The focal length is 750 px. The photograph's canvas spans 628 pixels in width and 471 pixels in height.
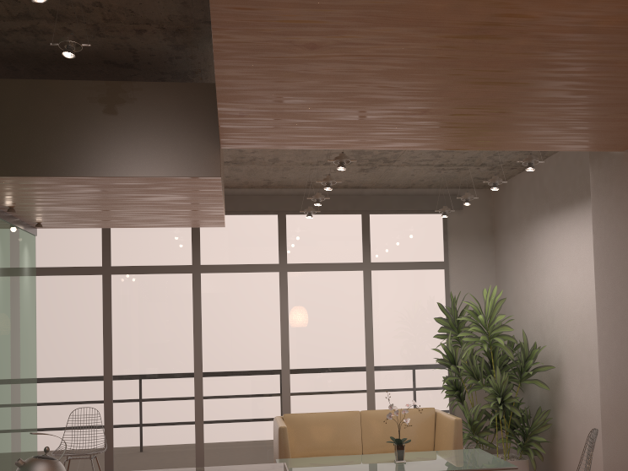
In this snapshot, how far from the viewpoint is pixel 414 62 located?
3.16 meters

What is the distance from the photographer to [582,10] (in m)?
2.68

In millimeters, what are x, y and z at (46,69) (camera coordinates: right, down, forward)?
(-1707, -1051, 4924)

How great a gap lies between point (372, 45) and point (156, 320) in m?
6.33

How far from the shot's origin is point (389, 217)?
30.0ft

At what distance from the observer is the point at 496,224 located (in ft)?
30.1

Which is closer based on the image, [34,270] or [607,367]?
[607,367]

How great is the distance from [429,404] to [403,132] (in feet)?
17.7

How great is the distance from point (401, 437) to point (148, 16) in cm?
504

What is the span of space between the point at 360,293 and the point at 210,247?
186cm

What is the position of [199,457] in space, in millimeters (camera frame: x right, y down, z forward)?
(-1330, 2582, 8535)

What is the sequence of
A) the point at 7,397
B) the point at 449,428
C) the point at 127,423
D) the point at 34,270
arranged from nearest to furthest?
the point at 7,397 < the point at 34,270 < the point at 449,428 < the point at 127,423

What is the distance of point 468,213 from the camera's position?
9.27 metres

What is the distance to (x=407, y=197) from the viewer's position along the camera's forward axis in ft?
30.1

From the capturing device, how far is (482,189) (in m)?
9.33

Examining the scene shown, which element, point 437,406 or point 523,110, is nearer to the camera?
point 523,110

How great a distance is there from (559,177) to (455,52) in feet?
15.6

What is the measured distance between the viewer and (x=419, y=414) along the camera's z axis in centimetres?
765

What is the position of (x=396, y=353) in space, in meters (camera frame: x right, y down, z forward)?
(1.00, 1.43, 8.94)

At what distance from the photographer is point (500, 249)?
9019 millimetres

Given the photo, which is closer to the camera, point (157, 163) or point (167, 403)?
point (157, 163)

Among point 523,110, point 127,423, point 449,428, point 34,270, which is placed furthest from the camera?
point 127,423

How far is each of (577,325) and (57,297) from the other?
5.69 meters
